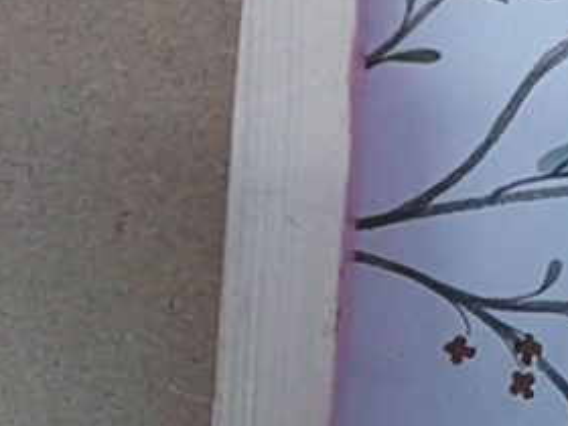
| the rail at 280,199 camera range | 90 millimetres |
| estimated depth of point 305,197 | 90 millimetres |
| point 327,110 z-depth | 91 millimetres |
